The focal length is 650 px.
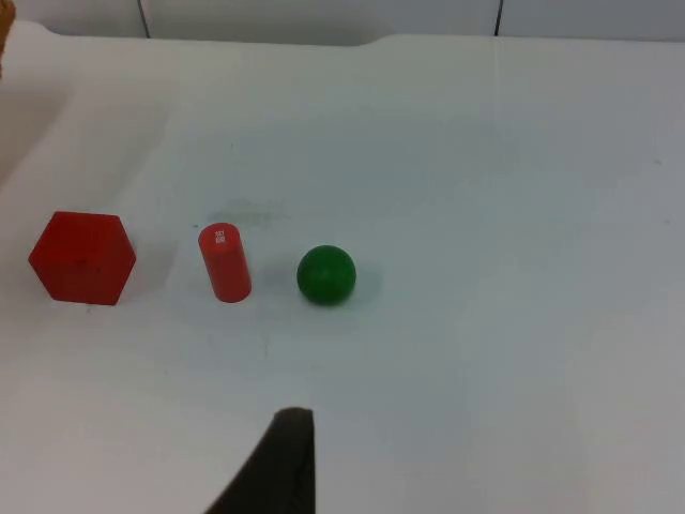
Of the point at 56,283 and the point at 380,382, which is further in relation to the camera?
the point at 56,283

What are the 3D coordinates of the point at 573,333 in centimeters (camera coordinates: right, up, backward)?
(16.3, -4.1, -46.2)

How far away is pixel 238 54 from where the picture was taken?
0.708 metres

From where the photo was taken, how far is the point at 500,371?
44.3cm

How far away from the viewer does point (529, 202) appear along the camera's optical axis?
0.549 meters

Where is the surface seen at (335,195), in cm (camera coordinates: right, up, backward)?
(-0.5, 6.9, -56.1)

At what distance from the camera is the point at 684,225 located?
1.736 ft

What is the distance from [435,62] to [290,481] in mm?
663

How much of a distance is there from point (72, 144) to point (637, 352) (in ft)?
1.680

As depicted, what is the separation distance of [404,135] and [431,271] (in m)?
0.169

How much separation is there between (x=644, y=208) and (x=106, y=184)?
45.7 cm

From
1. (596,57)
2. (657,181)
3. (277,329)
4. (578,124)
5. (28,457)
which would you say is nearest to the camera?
(28,457)

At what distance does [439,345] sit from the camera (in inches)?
18.04

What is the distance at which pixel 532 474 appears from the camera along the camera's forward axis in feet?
1.297

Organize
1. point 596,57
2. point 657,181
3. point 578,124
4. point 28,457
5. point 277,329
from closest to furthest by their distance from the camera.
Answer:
point 28,457
point 277,329
point 657,181
point 578,124
point 596,57

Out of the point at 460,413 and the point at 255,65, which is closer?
the point at 460,413

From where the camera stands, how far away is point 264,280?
0.501 m

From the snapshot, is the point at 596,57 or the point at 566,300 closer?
the point at 566,300

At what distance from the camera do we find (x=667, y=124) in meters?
0.614

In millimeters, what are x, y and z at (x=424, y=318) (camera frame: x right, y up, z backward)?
(60, -31, -474)

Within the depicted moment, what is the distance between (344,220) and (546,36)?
14.00 inches

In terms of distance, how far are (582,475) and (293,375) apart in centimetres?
19.1

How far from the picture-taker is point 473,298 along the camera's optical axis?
0.485m
